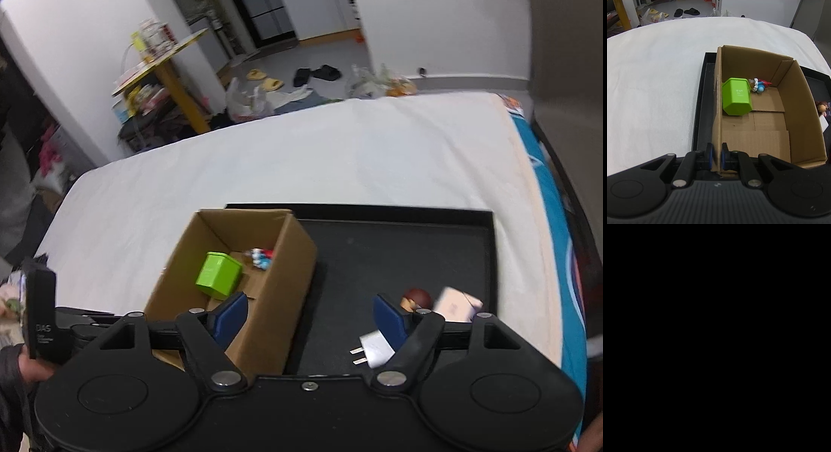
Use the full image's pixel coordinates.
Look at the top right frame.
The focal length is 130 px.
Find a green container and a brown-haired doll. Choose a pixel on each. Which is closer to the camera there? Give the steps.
Green container: pixel (736, 96), depth ≈ 20.3 cm
Brown-haired doll: pixel (821, 108), depth ≈ 26.1 cm
Compare the depths: 20.3 < 26.1
Closer: green container
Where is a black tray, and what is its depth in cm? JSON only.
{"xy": [699, 103], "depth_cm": 26.5}
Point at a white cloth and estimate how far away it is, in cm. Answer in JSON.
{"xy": [641, 82], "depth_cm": 29.4}
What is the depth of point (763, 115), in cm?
25.3
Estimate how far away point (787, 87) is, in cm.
24.0
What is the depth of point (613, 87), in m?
0.288
